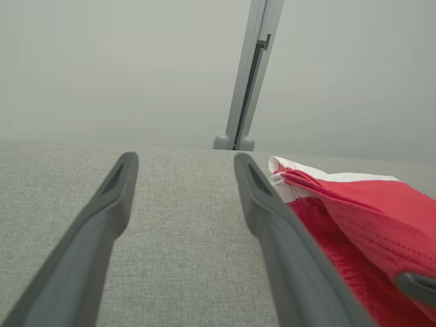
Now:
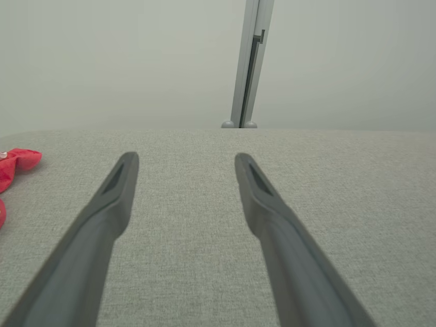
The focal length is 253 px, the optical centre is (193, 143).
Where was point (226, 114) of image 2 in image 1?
[221, 128]
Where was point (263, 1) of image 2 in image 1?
[271, 2]
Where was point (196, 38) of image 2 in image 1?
[191, 40]
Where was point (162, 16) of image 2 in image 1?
[152, 11]
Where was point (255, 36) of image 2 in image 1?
[259, 42]
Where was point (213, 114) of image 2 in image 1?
[206, 127]
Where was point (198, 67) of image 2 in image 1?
[192, 72]
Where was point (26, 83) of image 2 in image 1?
out of view
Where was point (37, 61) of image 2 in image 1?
[5, 54]
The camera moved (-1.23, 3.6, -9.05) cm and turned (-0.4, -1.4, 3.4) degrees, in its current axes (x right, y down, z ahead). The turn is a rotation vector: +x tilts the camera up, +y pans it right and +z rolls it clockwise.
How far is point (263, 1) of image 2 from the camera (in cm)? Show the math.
In image 1: (271, 2)
Lens distortion: small
Without the rotation = (271, 2) rotated by (0.4, 1.4, -3.4) degrees = (269, -6)
Shift in y = -6 - 1 = -7 px, too small to triangulate
Estimated depth ≈ 61.6 cm
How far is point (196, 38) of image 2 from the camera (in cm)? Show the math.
In image 1: (191, 40)
Lens distortion: small
Without the rotation = (191, 40) rotated by (0.4, 1.4, -3.4) degrees = (191, 38)
Shift in x = 191 - 196 = -5 px, too small to triangulate
Estimated depth ≈ 65.0 cm
